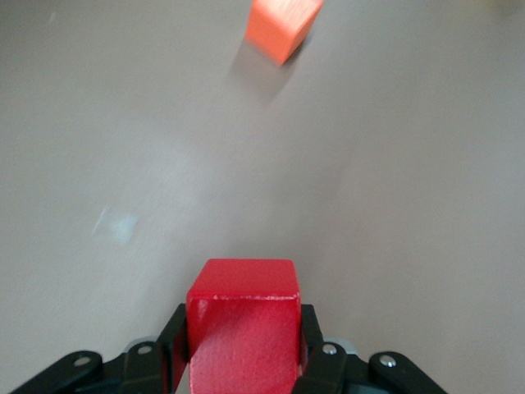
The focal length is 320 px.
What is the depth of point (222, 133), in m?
0.301
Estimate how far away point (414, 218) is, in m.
0.329
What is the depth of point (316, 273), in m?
0.299
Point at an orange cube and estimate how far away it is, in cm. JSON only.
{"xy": [280, 24], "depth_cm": 28.5}
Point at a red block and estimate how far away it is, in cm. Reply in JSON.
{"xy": [243, 303], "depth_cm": 13.3}
